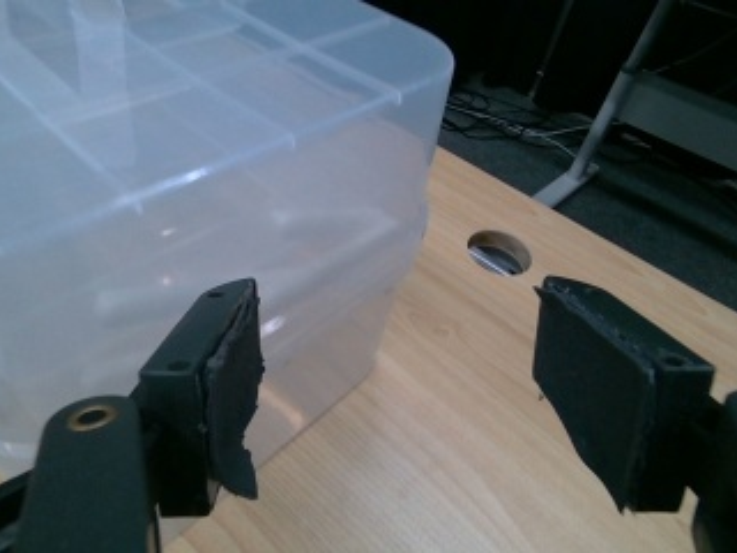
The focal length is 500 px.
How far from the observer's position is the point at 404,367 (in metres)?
0.297

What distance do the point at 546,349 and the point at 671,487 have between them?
0.099ft

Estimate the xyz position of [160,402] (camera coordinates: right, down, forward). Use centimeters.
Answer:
(-2.8, 1.7, 6.7)

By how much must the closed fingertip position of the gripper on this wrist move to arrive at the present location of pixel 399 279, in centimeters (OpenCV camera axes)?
(0.8, -0.5, 12.2)

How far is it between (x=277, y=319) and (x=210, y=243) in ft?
0.163

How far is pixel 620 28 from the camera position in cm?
170.1

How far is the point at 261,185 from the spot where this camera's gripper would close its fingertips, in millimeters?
56

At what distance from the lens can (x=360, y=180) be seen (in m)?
0.170

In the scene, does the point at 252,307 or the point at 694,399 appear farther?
the point at 252,307

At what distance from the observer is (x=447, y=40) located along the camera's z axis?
1.723m

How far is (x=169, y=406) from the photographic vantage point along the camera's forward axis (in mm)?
67

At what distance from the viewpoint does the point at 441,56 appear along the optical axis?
0.185 meters

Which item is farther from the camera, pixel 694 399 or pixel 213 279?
pixel 213 279

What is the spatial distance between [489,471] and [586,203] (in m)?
1.517

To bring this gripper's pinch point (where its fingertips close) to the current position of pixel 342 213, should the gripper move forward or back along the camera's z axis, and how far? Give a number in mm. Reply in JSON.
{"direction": "forward", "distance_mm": 61}

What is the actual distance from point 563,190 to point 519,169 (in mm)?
170

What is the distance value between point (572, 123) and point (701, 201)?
0.528 meters

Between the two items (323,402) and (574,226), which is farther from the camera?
(574,226)

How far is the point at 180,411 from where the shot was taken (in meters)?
0.068

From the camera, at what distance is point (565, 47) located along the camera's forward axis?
1833mm

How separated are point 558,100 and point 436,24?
2.092ft

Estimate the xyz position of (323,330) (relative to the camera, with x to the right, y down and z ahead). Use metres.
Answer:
(-0.019, 0.023, 0.211)

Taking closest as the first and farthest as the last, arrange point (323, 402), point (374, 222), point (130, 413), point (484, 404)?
point (130, 413) < point (374, 222) < point (323, 402) < point (484, 404)

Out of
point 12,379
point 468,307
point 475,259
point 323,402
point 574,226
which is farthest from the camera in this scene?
point 574,226

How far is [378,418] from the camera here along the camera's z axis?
272 millimetres

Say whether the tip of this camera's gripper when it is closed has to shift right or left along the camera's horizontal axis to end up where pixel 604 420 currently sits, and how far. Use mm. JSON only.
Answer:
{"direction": "right", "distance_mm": 31}

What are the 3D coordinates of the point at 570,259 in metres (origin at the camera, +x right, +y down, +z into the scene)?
(0.154, -0.013, 0.386)
